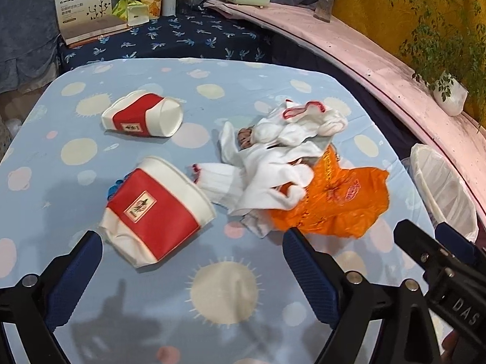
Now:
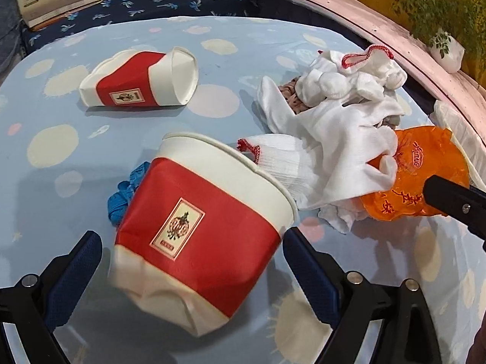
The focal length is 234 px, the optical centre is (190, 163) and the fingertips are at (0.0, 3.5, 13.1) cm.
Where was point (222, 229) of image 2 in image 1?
[164, 212]
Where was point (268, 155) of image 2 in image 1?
[206, 176]
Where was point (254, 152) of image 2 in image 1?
[199, 173]
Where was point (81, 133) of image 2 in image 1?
[99, 146]
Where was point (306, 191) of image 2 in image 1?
[234, 203]
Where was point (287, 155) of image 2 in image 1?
[222, 177]
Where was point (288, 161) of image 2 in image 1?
[222, 181]
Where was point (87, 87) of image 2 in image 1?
[107, 117]
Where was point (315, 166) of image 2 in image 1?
[244, 187]
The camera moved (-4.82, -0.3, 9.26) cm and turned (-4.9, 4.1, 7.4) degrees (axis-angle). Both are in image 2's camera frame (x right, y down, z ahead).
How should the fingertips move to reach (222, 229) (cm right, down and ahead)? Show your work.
In image 1: (164, 212)
Lens distortion: small
With the camera's turn undone = (164, 212) rotated by (4.9, -4.1, -7.4) degrees = (153, 196)
Disparity in x = 153 - 222 = -69 px
Pixels from centre = 153 - 190 = -37 px
Depth = (focal length × move right - pixels from centre × move ahead) / disparity = (234 × (-4.82) - (-37) × 9.26) / (-69) = (-1127.88 - (-342.62)) / (-69) = -785.26 / (-69) = 11.4 cm
Right of the camera ≈ 1.6 cm
Down from the camera ≈ 3.4 cm
Offset = (right, down, depth) - fingertips = (1.6, 3.4, 11.4) - (0.0, 3.5, 13.1) = (1.6, -0.1, -1.7) cm
Between the fingers? yes
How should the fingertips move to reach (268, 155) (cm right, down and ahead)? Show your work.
In image 1: (206, 176)
Lens distortion: small
With the camera's turn undone = (206, 176) rotated by (4.9, -4.1, -7.4) degrees = (190, 155)
Disparity in x = 190 - 268 = -78 px
Pixels from centre = 190 - 190 = 0 px
Depth = (focal length × move right - pixels from centre × move ahead) / disparity = (234 × (-4.82) - 0 × 9.26) / (-78) = (-1127.88 - 0) / (-78) = -1127.88 / (-78) = 14.5 cm
Right of the camera ≈ 5.0 cm
Down from the camera ≈ -0.5 cm
Offset = (right, down, depth) - fingertips = (5.0, -0.5, 14.5) - (0.0, 3.5, 13.1) = (5.0, -4.0, 1.4) cm
Between the fingers? no
